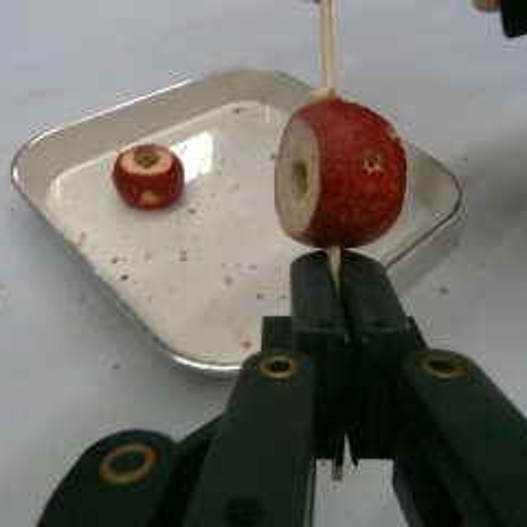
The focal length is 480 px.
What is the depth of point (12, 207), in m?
0.203
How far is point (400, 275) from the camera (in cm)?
19.4
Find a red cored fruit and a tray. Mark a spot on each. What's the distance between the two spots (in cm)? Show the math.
Red cored fruit: pixel (339, 172), depth: about 7.9 cm
Tray: pixel (192, 260), depth: about 18.7 cm
Offset across the image: about 4.7 cm
Depth offset = 18.7 - 7.9 = 10.8 cm
Distance = sqrt(offset across the image^2 + depth offset^2) = sqrt(4.7^2 + 10.8^2) = 11.8 cm
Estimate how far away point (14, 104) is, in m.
0.256
